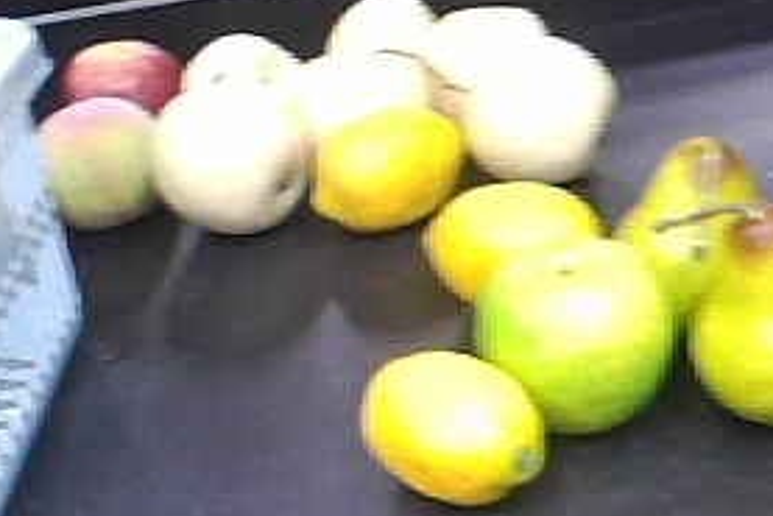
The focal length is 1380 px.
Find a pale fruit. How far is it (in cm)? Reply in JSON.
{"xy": [233, 149], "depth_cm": 74.6}
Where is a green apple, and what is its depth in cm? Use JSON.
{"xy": [573, 316], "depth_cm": 53.5}
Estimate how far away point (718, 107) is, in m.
0.842
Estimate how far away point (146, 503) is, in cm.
57.7
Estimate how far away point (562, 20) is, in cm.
99.0
